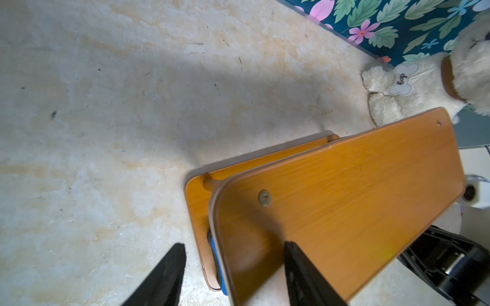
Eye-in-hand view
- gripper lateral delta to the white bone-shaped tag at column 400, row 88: 12.6 inches to the right.
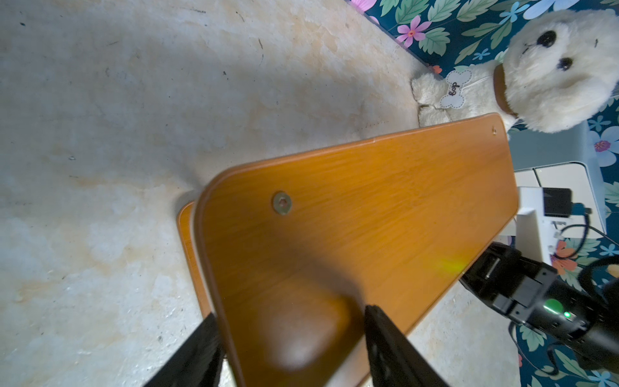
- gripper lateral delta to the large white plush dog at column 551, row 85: 12.5 inches to the right.
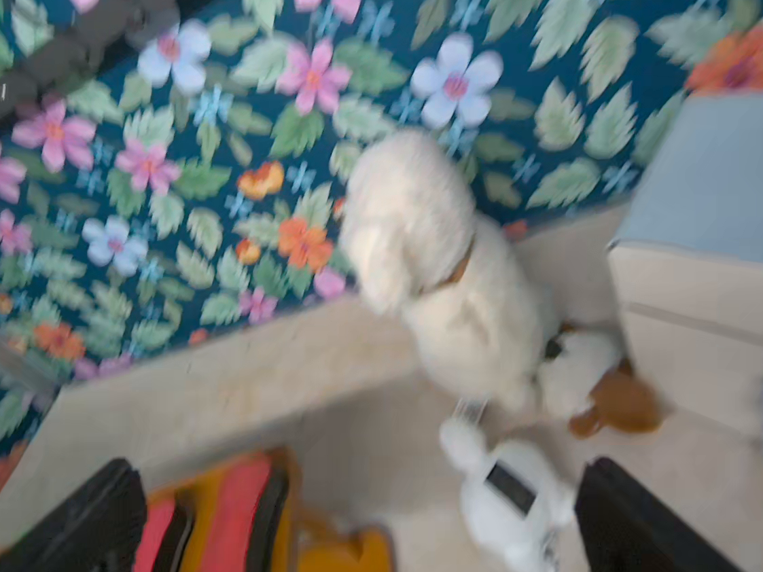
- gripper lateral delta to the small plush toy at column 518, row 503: 4.5 inches to the right.
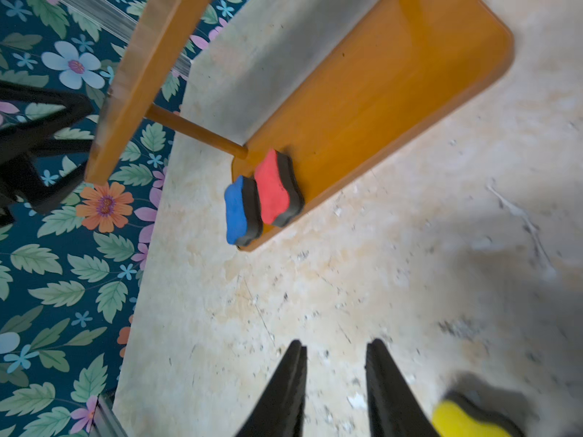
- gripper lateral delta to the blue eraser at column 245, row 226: 3.3 inches to the left.
